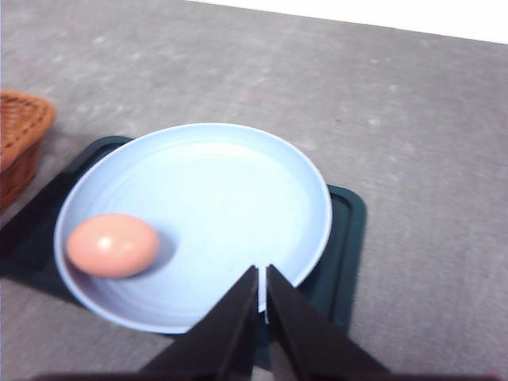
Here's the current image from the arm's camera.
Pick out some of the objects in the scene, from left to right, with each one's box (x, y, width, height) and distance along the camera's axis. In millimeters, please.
- brown wicker basket: [0, 90, 56, 122], 305 mm
- black tray: [0, 137, 366, 231], 268 mm
- light blue plate: [54, 123, 278, 210], 301 mm

